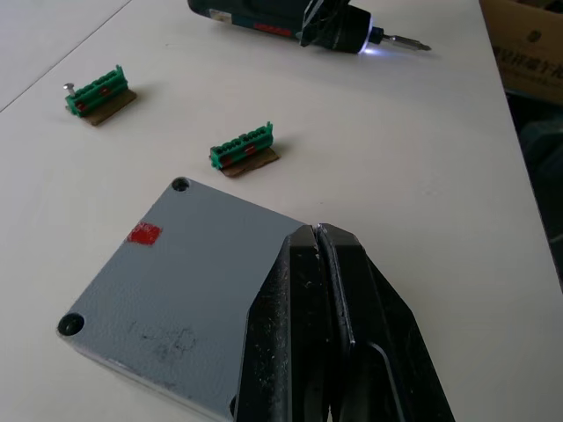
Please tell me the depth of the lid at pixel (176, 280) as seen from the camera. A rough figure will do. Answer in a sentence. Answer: From where the picture was taken, the lid at pixel (176, 280) is about 12 cm away.
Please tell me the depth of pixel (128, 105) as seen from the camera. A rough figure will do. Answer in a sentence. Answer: From where the picture was taken, pixel (128, 105) is about 26 cm away.
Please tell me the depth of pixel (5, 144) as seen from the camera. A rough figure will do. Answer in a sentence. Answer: From where the picture was taken, pixel (5, 144) is about 22 cm away.
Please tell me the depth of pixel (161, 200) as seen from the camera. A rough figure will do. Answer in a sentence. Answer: From where the picture was taken, pixel (161, 200) is about 14 cm away.
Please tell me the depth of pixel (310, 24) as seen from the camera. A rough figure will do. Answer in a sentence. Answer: From where the picture was taken, pixel (310, 24) is about 29 cm away.
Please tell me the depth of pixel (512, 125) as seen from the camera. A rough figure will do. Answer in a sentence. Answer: From where the picture was taken, pixel (512, 125) is about 30 cm away.
